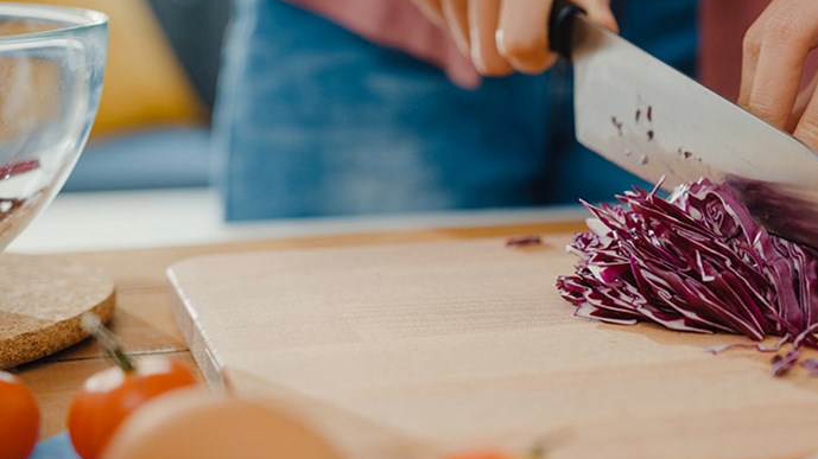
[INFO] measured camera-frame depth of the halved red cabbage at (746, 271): 29 in
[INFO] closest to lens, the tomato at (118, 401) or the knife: the tomato
